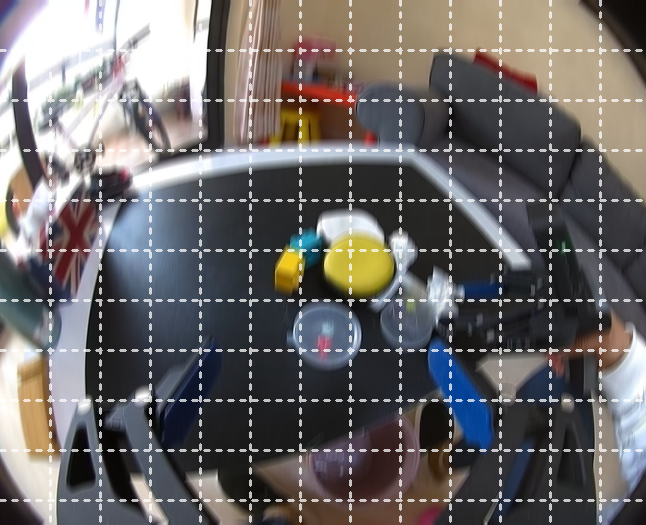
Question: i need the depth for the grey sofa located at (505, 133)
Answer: Roughly 0.754 m

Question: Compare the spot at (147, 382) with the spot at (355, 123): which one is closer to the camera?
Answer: The spot at (147, 382)

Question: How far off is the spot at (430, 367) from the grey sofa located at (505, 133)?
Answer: Roughly 1.189 m

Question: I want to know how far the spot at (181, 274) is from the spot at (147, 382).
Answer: Roughly 0.130 m

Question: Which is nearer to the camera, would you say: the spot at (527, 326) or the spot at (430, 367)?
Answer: The spot at (430, 367)

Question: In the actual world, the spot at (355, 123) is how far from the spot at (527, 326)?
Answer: Roughly 1.645 m

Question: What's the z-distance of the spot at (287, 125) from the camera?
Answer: Roughly 1.293 m

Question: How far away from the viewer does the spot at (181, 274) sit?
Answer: Roughly 0.255 m

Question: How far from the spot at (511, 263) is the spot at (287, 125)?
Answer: Roughly 1.399 m

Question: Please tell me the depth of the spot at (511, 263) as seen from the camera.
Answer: Roughly 0.363 m

